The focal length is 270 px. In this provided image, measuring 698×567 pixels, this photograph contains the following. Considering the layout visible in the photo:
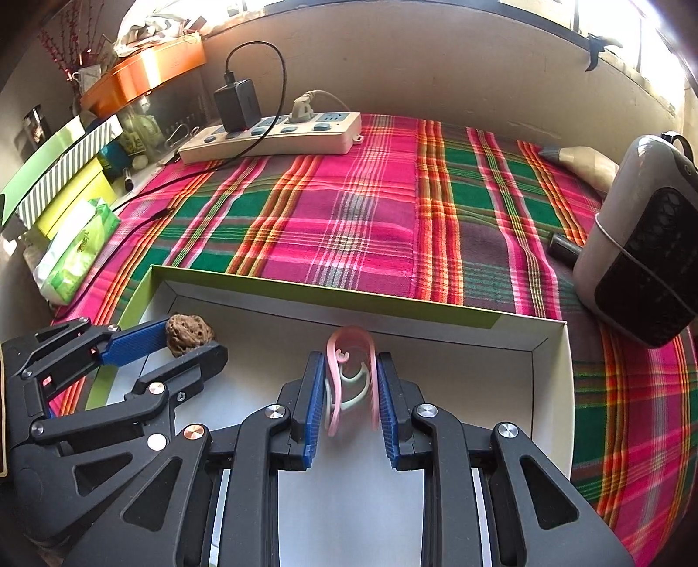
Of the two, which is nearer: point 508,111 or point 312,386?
point 312,386

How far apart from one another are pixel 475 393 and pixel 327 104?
0.471 metres

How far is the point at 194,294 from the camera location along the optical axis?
0.159 metres

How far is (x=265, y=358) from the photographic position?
0.140 m

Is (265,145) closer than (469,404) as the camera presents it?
No

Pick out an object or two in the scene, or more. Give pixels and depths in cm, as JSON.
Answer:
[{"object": "box floor", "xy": [458, 392], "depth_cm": 12.0}]

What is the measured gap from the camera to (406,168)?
237 millimetres

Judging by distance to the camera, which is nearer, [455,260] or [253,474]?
[253,474]

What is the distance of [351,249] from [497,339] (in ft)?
0.356

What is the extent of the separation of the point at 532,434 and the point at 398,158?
263 millimetres

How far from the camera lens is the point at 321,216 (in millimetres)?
202

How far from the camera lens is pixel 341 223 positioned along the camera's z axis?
19.5 cm

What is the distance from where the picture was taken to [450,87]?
0.304 meters

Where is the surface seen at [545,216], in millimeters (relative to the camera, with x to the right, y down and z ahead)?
(184, -71, 192)

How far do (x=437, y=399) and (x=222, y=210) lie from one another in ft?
0.759

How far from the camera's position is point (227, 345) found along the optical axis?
0.478ft

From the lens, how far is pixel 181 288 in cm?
15.8

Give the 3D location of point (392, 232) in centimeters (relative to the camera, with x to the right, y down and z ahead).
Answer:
(3.2, -4.3, 18.6)
